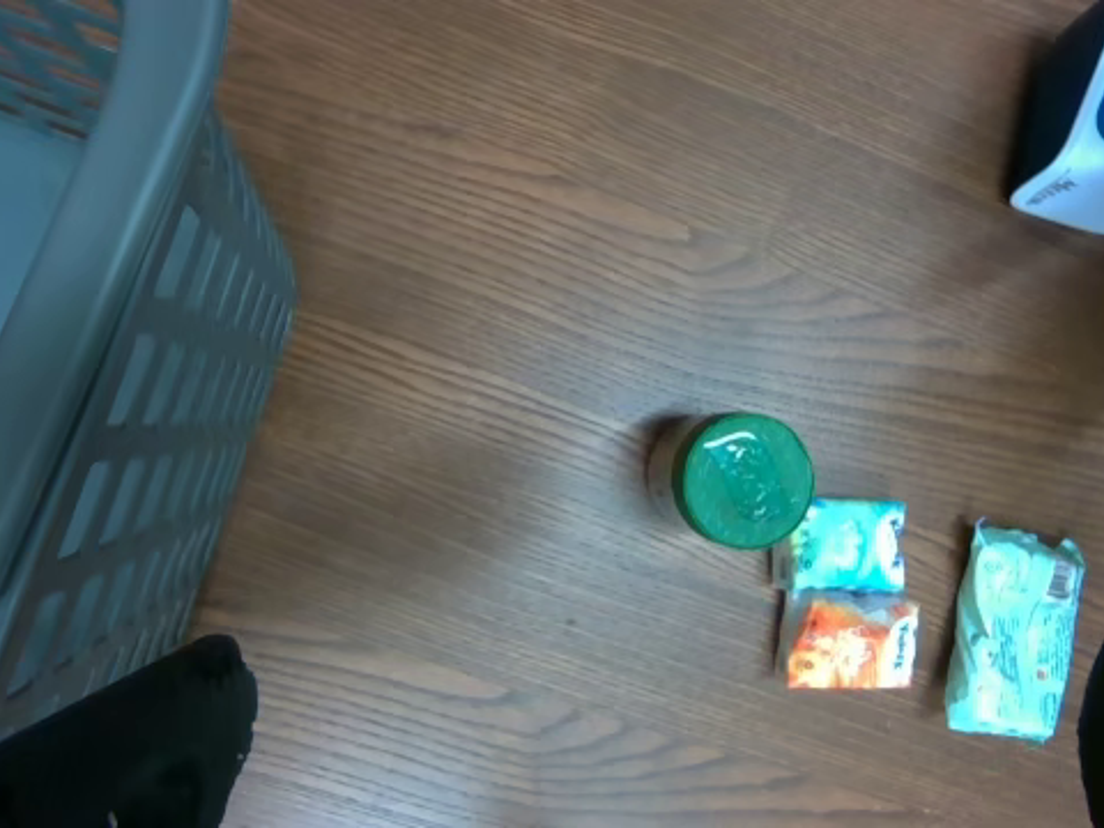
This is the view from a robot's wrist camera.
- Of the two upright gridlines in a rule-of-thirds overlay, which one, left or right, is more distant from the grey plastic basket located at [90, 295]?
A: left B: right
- B
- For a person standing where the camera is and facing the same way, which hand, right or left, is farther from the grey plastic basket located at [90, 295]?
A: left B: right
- B
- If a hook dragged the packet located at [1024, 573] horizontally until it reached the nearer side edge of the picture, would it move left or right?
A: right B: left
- A
